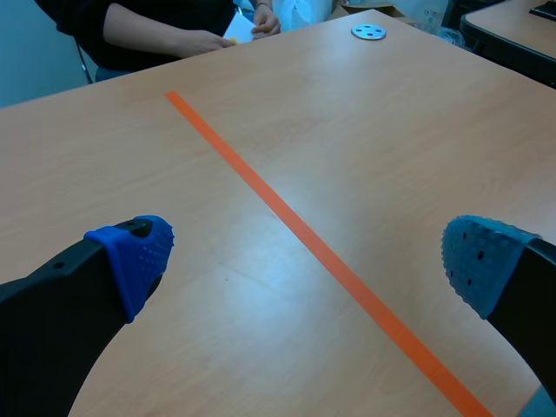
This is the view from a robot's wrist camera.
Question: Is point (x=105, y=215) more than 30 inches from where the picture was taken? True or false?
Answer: False

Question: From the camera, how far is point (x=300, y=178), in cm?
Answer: 42.9

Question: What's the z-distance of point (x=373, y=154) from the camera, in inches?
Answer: 18.2

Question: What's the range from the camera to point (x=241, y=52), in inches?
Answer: 24.5

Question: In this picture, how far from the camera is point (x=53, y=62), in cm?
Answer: 84.2

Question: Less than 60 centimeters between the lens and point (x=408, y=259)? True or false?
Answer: True

